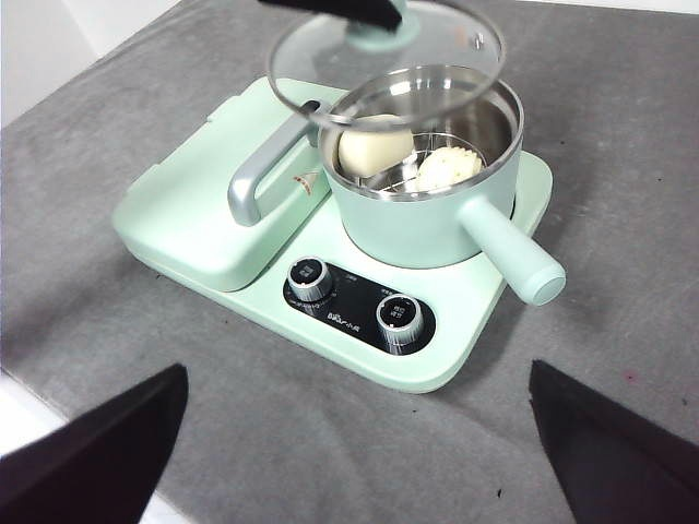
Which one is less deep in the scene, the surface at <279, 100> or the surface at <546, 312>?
The surface at <546, 312>

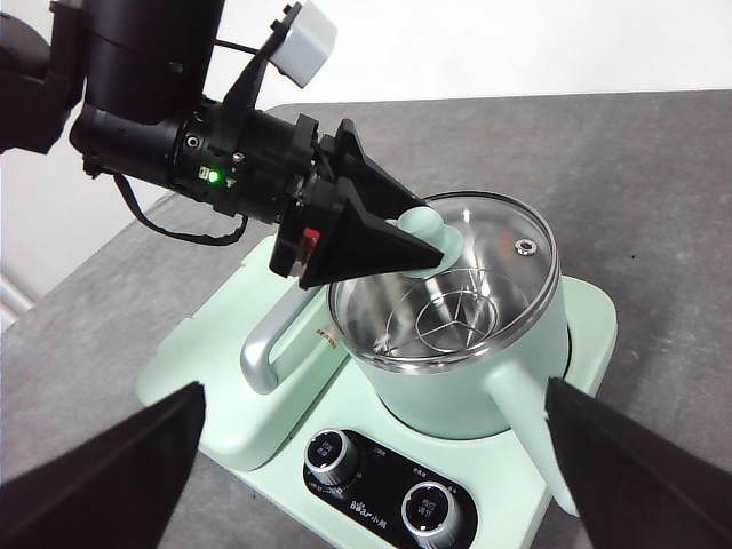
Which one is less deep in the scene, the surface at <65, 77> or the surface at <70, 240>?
The surface at <65, 77>

